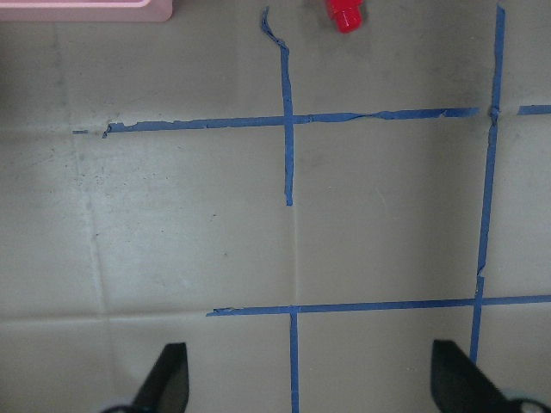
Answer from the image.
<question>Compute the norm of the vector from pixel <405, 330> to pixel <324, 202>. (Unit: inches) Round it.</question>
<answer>8 inches</answer>
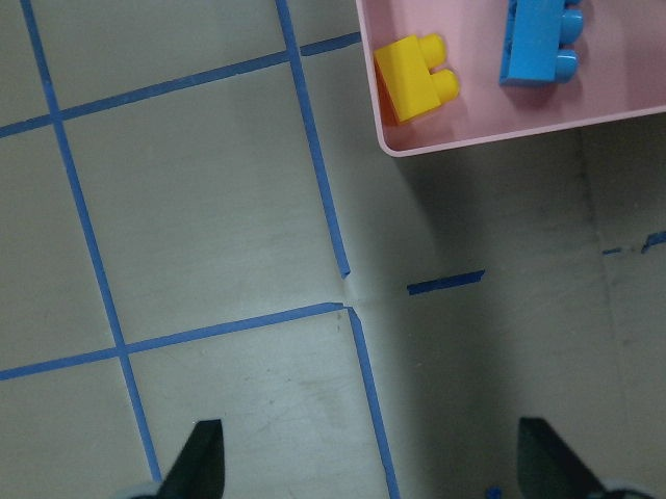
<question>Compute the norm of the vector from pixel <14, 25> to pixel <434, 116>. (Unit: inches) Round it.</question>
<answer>16 inches</answer>
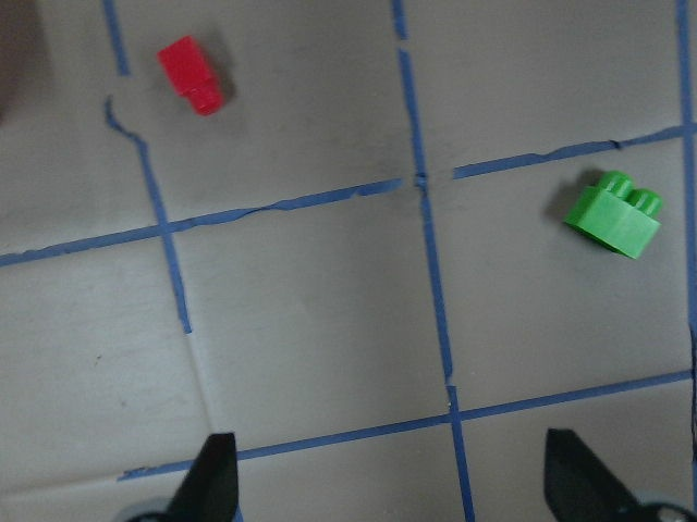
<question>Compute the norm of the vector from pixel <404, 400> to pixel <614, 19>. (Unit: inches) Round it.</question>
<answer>15 inches</answer>
